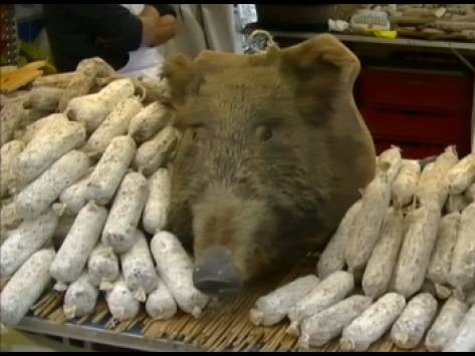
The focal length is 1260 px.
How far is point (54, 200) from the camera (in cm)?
216.8
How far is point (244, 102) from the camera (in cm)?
208.9
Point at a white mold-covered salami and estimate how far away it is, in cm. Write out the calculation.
Location: (368, 224)
Edges: (351, 271), (384, 172)
Size in the image = sqrt((384 - 351)**2 + (271 - 172)**2) = 104 px
Actual size ~ 17.0 cm
Distance = focal length * actual size / size in the image = 1260 * 17.0 / 104 = 206.0 cm
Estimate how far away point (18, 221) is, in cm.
218.4
